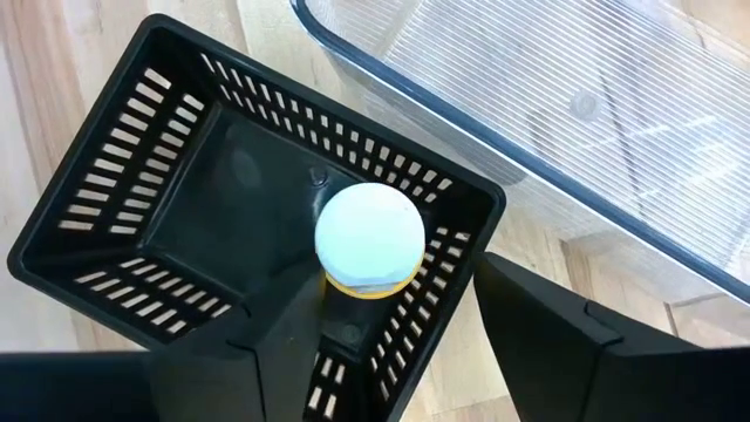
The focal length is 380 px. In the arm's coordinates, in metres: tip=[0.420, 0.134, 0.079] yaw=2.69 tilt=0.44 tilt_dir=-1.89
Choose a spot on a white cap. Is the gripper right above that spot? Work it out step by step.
White cap: at (369, 235)
Spot straight below the gripper: (411, 274)
Error right in the image ~ -0.011 m
Error up in the image ~ 0.010 m
Image right, in the arm's axes = (cos(yaw), sin(yaw)) = (cos(2.69), sin(2.69)) = (-0.900, 0.436)
Image up, in the arm's axes = (-sin(yaw), cos(yaw)) = (-0.436, -0.900)
Move = error right * image right + error up * image up = -0.011 * (-0.900, 0.436) + 0.010 * (-0.436, -0.900) = (0.006, -0.014) m
Goal = tip + move = (0.420, 0.134) + (0.006, -0.014) = (0.426, 0.120) m
Length of the move = sqrt(0.006**2 + (-0.014)**2) = 0.015 m
Lined up (within 0.02 m)? 0.015 < 0.02, so yes
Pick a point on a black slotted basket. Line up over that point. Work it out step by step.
Black slotted basket: at (176, 223)
Spot straight below the gripper: (411, 274)
Error right in the image ~ -0.115 m
Error up in the image ~ 0.017 m
Image right, in the arm's axes = (cos(yaw), sin(yaw)) = (cos(2.69), sin(2.69)) = (-0.900, 0.436)
Image up, in the arm's axes = (-sin(yaw), cos(yaw)) = (-0.436, -0.900)
Move = error right * image right + error up * image up = -0.115 * (-0.900, 0.436) + 0.017 * (-0.436, -0.900) = (0.096, -0.065) m
Goal = tip + move = (0.420, 0.134) + (0.096, -0.065) = (0.516, 0.069) m
Length of the move = sqrt(0.096**2 + (-0.065)**2) = 0.116 m
Lined up before moving (within 0.02 m)? 0.116 >= 0.02, so no
